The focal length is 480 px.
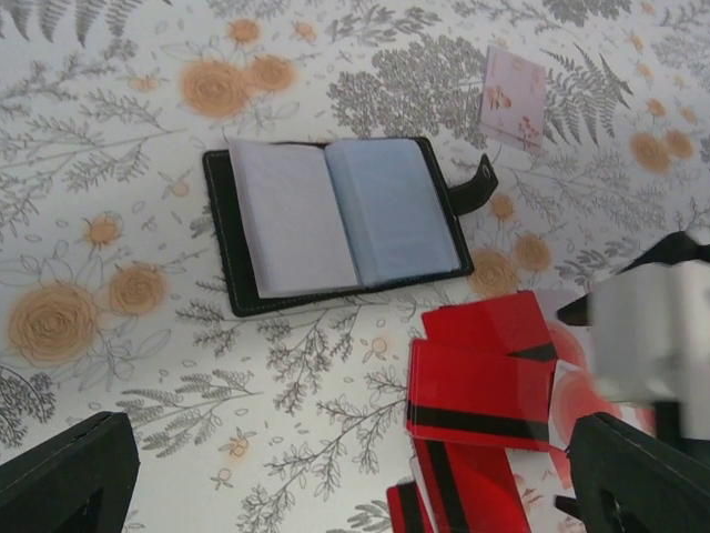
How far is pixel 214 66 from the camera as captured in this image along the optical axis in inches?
12.48

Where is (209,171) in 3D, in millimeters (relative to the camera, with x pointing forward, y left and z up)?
(285, 87, 57)

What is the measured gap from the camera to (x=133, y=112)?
0.945 feet

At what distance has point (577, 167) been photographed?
38.4 centimetres

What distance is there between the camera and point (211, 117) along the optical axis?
0.303 meters

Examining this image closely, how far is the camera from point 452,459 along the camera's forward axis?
0.888 feet

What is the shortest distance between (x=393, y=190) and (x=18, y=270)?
0.213m

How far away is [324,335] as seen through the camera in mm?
276

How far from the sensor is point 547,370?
30.8 centimetres

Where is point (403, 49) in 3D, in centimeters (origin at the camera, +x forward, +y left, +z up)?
(37.3, -3.7, 16.9)

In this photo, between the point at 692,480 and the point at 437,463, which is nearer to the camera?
the point at 692,480

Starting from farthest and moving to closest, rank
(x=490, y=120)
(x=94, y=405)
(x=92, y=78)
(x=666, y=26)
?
(x=666, y=26) → (x=490, y=120) → (x=92, y=78) → (x=94, y=405)

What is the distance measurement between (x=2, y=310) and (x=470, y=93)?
34.1 centimetres

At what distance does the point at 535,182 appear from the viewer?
0.365m

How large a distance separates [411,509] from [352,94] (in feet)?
0.880

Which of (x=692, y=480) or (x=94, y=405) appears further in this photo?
(x=94, y=405)

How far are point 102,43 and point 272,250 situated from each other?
0.175 m

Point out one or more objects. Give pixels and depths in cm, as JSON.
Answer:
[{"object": "card holder", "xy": [340, 222], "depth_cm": 29.4}]
